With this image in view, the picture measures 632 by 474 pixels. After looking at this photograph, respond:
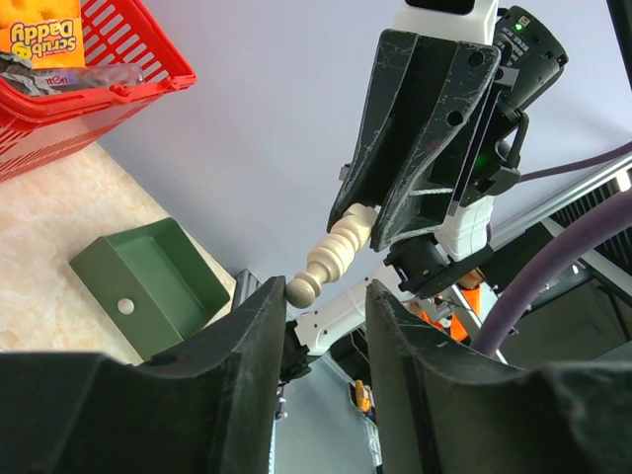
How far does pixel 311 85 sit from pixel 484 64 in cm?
61.7

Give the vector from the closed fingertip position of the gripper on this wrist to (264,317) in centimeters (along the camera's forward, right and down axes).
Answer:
(-4.7, -1.6, 0.2)

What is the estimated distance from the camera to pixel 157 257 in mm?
678

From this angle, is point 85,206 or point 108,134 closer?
point 85,206

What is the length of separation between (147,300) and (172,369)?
48.9cm

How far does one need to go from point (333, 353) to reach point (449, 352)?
1.095 metres

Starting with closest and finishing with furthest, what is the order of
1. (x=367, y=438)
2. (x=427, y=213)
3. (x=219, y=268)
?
(x=427, y=213), (x=219, y=268), (x=367, y=438)

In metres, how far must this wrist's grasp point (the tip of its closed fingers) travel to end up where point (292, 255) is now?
0.806

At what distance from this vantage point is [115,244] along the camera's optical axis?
0.574 meters

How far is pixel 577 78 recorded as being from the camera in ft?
2.573

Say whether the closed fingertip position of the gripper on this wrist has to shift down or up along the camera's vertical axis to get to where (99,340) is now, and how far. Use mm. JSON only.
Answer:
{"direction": "down", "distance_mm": 110}

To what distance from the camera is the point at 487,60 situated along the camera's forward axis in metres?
0.198

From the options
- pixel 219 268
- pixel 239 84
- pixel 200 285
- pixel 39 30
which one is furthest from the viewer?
pixel 219 268

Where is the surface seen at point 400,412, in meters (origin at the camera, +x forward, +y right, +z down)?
(0.076, 0.016, 0.035)

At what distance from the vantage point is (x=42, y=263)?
1.560 feet

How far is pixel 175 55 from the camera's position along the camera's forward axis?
613mm

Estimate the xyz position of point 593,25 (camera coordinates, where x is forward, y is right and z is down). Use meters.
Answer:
(0.737, 0.526, -0.410)

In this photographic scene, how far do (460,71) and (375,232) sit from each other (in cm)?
10.1

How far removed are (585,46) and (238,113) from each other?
702 mm

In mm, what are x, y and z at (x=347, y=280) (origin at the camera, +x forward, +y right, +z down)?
(952, 64, 106)

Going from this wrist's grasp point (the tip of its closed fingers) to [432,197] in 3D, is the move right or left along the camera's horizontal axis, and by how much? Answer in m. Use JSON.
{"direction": "right", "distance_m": 0.064}

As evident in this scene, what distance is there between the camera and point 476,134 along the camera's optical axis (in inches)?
9.05

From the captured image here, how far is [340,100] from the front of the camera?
0.784 m

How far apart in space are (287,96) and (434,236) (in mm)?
430

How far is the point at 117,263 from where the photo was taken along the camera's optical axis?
0.500 meters

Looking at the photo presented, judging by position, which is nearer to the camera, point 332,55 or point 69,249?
point 69,249

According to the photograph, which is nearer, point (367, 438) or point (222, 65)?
point (222, 65)
